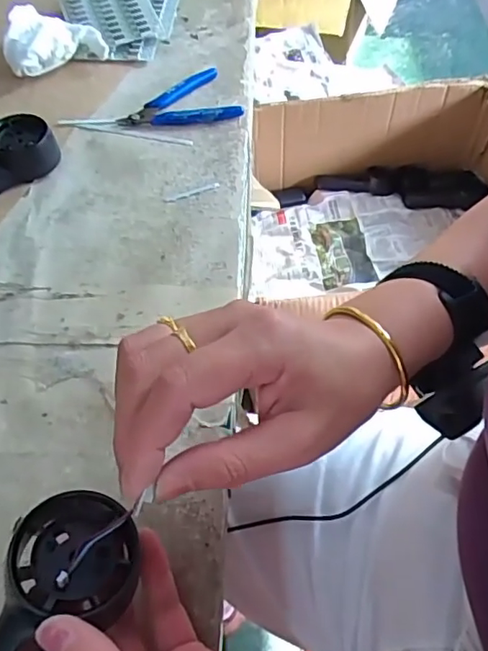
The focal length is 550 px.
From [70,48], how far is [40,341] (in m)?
0.36

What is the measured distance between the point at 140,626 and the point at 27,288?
26.8 cm

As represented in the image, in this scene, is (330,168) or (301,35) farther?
(301,35)

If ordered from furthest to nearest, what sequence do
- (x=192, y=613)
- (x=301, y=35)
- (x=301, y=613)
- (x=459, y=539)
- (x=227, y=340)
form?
1. (x=301, y=35)
2. (x=301, y=613)
3. (x=459, y=539)
4. (x=192, y=613)
5. (x=227, y=340)

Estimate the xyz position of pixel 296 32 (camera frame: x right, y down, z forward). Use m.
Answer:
(0.122, -0.682, 1.251)

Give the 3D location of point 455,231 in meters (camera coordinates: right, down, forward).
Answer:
(0.141, -0.063, 0.361)

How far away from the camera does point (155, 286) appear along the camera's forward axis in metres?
0.43

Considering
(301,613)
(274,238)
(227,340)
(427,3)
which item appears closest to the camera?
(227,340)

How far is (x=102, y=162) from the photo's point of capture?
51.7 cm

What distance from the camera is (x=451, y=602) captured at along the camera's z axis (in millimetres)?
332

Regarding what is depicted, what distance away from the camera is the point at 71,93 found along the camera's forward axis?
23.01 inches

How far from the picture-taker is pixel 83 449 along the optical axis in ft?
1.18

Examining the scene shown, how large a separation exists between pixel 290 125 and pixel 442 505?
0.72 m

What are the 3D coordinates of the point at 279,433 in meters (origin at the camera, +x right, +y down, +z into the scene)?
(0.015, 0.047, 0.238)

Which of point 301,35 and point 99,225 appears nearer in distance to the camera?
point 99,225

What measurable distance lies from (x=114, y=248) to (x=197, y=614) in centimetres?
28.4

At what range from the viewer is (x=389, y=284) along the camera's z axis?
1.060ft

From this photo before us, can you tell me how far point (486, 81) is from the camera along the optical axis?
0.90 metres

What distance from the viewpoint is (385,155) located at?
1010 mm

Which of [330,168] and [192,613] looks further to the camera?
[330,168]

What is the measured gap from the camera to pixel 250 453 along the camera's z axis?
233 millimetres

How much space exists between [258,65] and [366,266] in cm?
58.2

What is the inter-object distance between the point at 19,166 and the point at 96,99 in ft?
0.45
